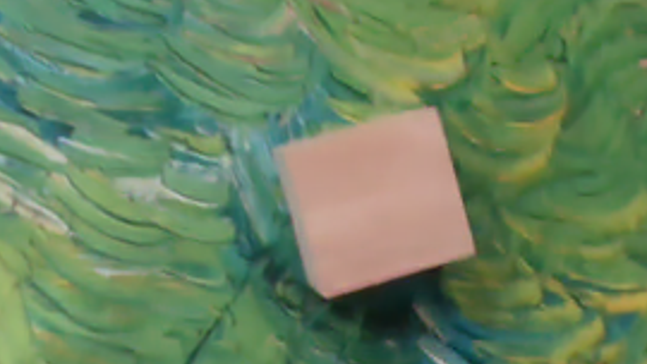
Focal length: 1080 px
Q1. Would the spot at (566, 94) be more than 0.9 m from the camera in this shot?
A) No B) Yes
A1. A

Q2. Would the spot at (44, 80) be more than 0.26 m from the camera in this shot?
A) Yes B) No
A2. A

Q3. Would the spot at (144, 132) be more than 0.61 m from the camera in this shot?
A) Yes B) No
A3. B

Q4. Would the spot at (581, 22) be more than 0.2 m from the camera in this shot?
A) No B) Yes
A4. B

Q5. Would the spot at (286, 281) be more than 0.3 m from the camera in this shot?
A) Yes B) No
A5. A

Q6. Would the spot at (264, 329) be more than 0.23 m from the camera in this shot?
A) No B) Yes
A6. B

